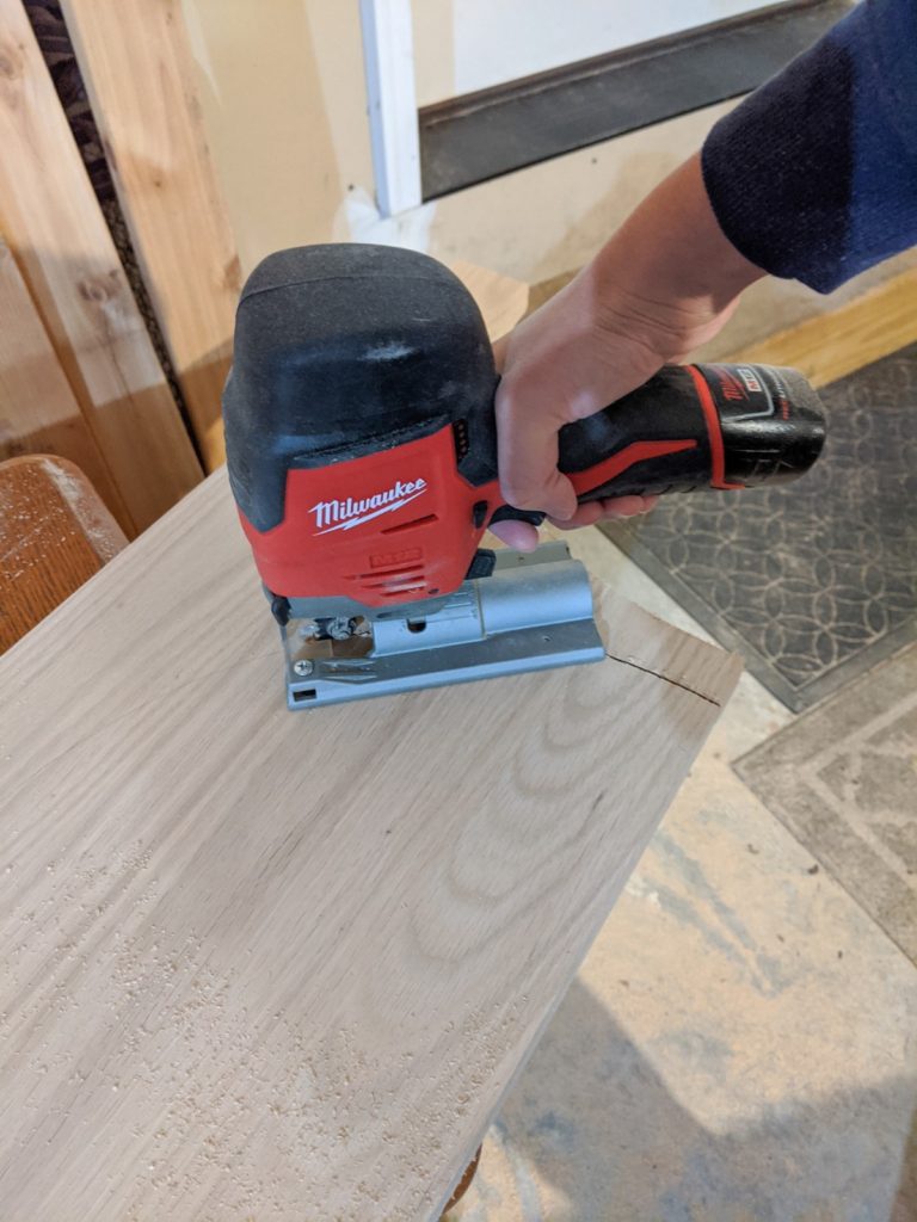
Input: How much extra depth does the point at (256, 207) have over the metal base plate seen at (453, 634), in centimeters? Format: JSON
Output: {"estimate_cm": 18.0}
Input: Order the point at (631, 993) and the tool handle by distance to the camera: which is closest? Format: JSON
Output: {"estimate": "tool handle"}
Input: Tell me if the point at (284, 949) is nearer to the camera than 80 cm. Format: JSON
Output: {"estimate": true}
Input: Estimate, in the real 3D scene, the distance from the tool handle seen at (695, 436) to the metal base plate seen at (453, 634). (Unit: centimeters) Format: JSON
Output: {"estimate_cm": 11.3}
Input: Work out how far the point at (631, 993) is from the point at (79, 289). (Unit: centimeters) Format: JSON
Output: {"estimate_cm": 45.6}
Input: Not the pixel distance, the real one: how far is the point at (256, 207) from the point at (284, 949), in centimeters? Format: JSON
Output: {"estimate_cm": 41.0}
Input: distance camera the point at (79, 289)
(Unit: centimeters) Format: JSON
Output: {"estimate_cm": 50.6}
